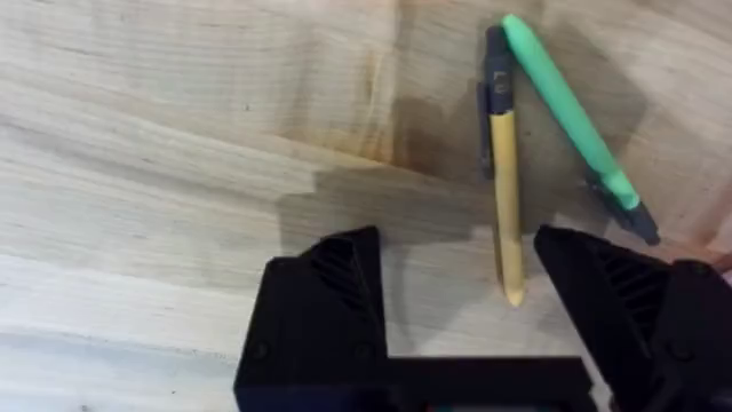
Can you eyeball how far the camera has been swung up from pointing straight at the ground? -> ~30°
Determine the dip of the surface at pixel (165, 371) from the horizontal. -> ~0°
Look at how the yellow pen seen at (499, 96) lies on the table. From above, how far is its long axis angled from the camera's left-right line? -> ~76°
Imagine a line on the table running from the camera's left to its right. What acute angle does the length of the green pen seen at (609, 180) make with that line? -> ~47°
